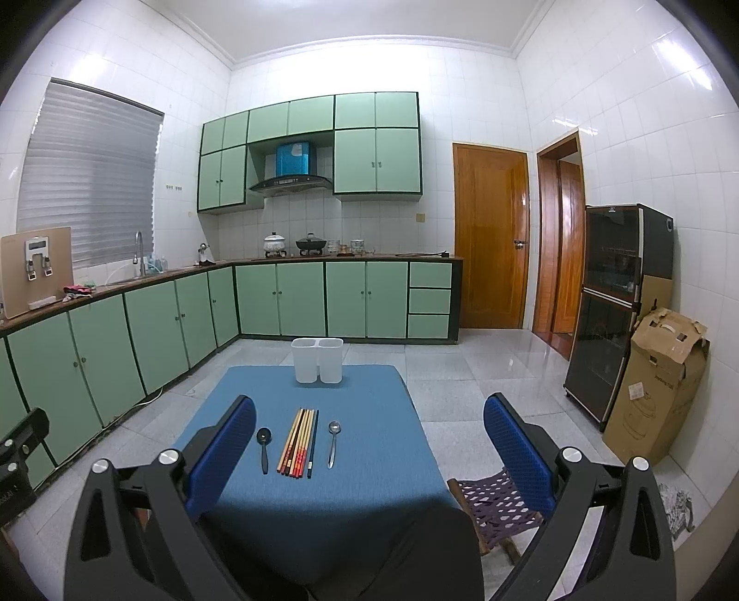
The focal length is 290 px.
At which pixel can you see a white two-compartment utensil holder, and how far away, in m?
[317,359], 0.825 m

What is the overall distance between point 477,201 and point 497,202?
0.235 meters

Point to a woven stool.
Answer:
(501, 504)

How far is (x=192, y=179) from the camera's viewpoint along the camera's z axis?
92.48 inches

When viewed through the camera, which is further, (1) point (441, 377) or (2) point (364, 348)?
(2) point (364, 348)

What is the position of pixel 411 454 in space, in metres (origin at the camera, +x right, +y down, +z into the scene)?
(0.088, 0.291, 0.540)

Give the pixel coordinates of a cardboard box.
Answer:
(656,384)

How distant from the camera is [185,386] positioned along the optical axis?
1.695 meters

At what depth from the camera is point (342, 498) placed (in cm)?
42.4

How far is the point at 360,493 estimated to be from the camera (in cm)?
43.6

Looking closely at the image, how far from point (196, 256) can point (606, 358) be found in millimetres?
3615

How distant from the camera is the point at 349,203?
2825 millimetres

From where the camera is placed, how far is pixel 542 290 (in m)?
2.731

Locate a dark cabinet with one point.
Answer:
[614, 305]

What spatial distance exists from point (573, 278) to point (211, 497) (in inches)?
138.10

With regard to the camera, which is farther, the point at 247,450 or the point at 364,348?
the point at 364,348

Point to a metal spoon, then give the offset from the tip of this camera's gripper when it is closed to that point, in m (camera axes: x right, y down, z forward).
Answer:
[332,442], offset (-0.083, 0.244, 0.449)

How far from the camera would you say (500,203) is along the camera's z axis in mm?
2683

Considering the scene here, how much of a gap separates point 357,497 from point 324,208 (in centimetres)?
287.5

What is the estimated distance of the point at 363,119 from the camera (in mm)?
2178

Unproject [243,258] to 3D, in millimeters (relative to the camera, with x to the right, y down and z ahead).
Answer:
(-1402, -624, 2884)

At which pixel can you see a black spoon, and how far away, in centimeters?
(263, 440), 55.5 centimeters

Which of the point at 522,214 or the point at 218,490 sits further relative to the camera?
the point at 522,214
